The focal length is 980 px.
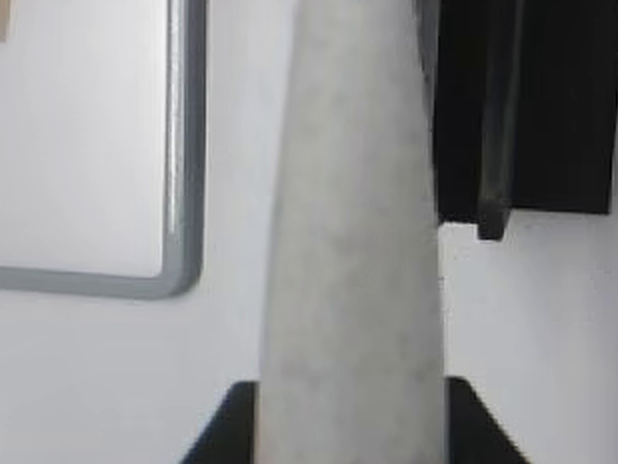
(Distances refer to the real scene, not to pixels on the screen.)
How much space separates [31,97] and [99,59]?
0.028 meters

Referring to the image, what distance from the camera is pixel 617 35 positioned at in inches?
11.77

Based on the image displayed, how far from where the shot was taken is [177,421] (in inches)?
13.62

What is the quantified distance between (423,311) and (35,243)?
268 mm

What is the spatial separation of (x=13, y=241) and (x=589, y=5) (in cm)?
20.8

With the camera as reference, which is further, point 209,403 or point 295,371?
point 209,403

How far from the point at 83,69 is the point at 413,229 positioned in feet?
0.831

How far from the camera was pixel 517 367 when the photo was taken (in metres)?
0.319

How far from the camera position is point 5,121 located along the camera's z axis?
1.127 ft

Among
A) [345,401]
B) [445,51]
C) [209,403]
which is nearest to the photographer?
[345,401]

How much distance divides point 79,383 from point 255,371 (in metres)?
0.064

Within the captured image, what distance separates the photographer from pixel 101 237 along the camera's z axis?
13.41 inches

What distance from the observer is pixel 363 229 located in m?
0.101

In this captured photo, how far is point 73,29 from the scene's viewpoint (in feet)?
1.098

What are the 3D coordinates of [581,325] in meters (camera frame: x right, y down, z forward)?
(0.088, 0.030, 0.313)

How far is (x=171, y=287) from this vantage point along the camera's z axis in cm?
33.5

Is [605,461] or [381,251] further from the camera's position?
[605,461]

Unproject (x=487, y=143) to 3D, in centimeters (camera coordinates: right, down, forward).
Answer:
(3.5, -1.8, 19.3)

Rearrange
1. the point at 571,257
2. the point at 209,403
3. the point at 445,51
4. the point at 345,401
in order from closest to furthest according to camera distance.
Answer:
the point at 345,401, the point at 445,51, the point at 571,257, the point at 209,403

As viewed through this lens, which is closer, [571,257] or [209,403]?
[571,257]

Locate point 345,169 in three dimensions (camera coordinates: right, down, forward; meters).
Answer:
(0.004, -0.007, 0.104)

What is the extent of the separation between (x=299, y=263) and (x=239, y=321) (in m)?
0.240

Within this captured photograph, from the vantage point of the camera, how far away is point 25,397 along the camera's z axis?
357 mm
